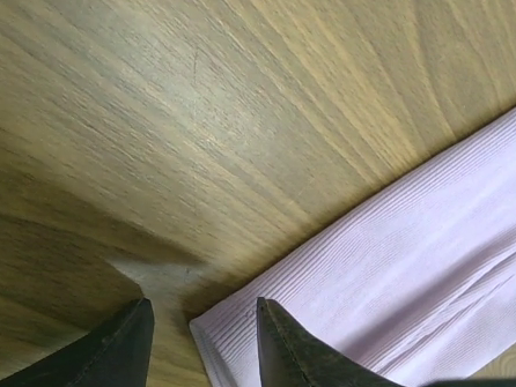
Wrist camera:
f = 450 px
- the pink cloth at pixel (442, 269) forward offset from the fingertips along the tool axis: 6.1 cm
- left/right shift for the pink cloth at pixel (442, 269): 12.1 cm right
